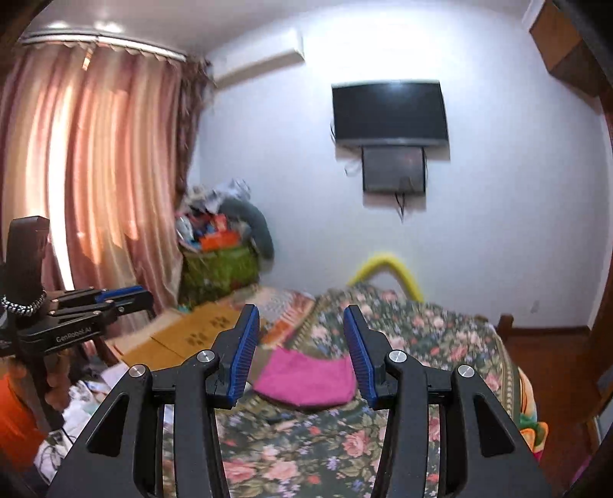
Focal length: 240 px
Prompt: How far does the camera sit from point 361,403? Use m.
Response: around 0.410 meters

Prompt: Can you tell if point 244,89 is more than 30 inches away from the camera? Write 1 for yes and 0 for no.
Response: 1

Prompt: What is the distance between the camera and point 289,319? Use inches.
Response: around 41.1 inches

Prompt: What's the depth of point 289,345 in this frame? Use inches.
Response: around 28.3 inches

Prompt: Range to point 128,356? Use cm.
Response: around 62.8 centimeters

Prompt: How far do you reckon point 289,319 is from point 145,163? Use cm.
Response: around 157.2 centimeters

